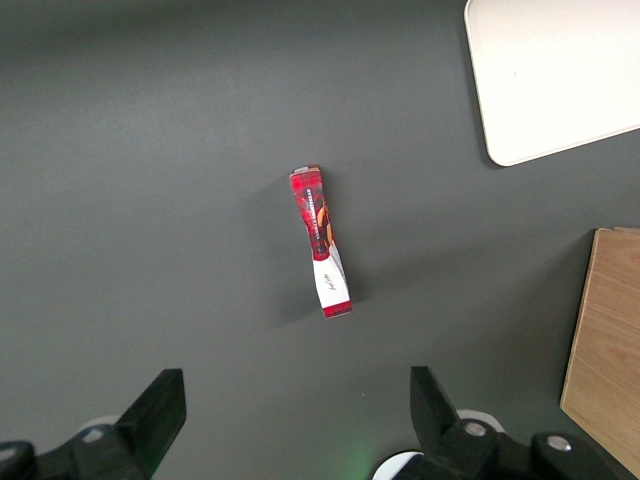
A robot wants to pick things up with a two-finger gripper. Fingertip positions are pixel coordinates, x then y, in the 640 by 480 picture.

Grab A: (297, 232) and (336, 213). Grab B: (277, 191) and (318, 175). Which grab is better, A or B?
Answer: A

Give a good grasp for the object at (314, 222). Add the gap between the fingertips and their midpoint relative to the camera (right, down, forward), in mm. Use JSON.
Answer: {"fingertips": [[303, 248], [336, 240]], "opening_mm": 49, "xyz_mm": [-4, -1, 560]}

